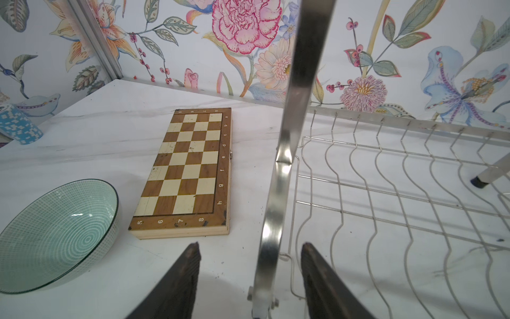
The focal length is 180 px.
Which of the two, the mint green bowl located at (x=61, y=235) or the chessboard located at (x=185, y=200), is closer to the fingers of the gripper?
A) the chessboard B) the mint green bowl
A) the chessboard
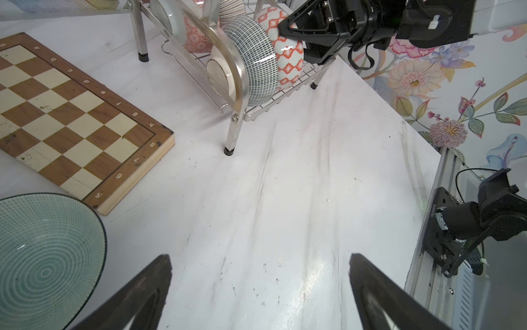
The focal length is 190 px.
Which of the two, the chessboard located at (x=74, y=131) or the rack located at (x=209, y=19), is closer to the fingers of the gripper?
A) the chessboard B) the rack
B) the rack
